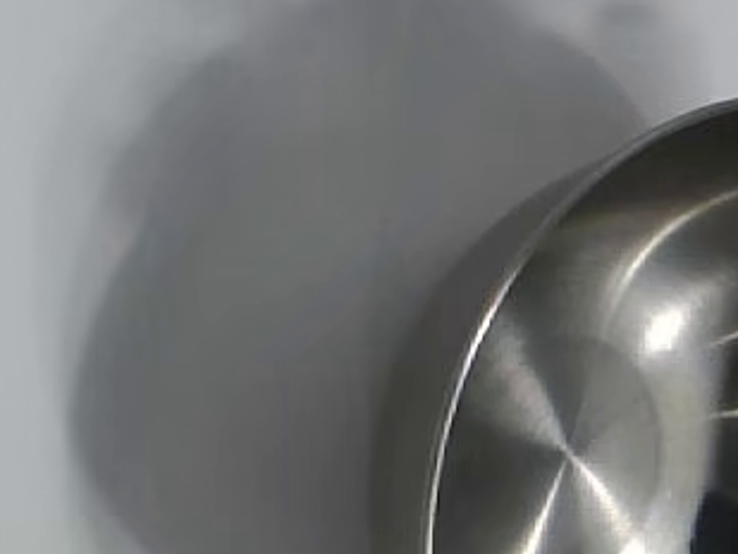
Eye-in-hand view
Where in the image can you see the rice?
I can't spot any rice.
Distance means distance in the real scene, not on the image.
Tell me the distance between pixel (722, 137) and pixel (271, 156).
12.3 cm or so.
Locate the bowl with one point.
(610, 447)
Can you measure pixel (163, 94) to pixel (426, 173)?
8.5 cm or so.
